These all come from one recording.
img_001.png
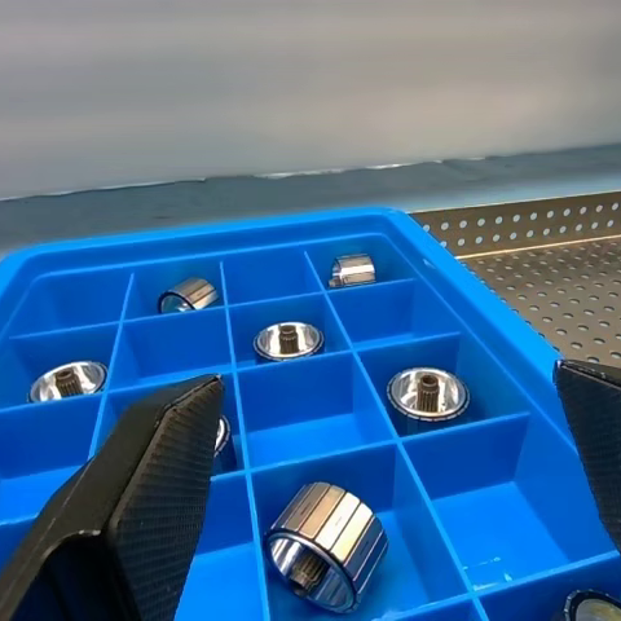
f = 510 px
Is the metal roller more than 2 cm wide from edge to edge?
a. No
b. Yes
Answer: b
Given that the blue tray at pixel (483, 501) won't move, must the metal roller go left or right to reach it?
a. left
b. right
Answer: b
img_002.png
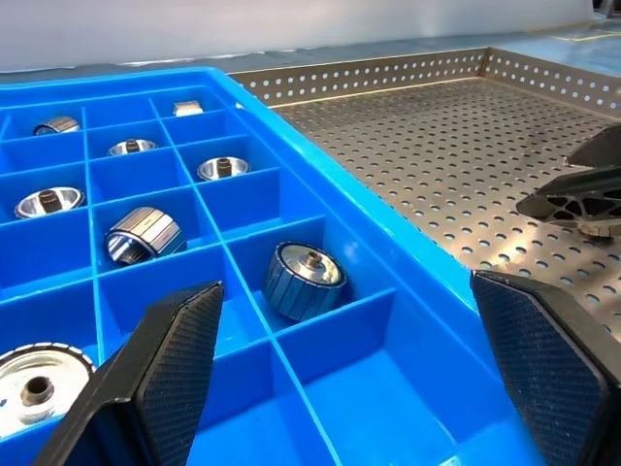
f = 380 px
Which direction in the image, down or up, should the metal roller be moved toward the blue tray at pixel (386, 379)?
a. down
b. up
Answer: a
